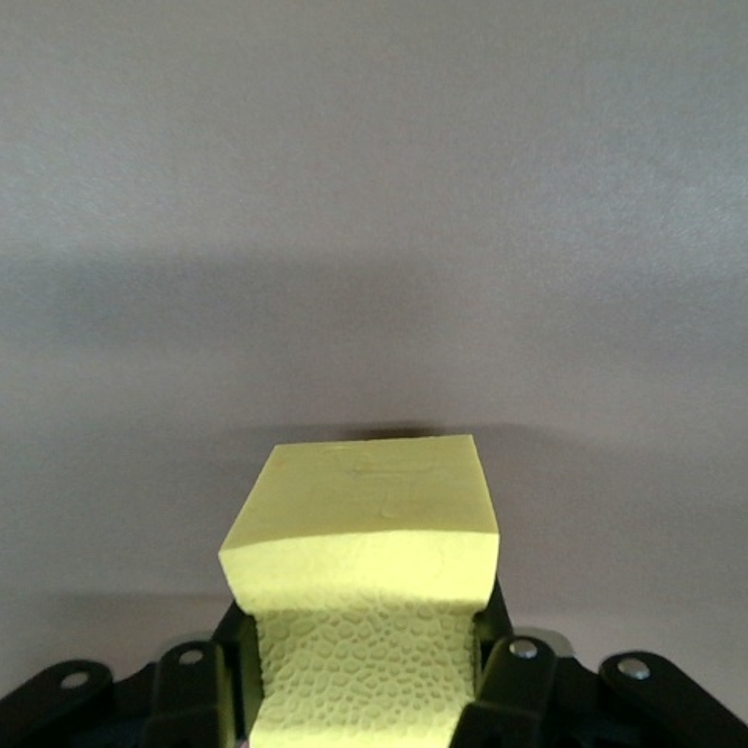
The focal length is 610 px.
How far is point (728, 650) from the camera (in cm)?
22.3
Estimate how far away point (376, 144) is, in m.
0.19
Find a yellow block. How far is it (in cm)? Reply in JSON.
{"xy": [357, 553], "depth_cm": 12.5}
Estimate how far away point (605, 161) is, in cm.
19.1
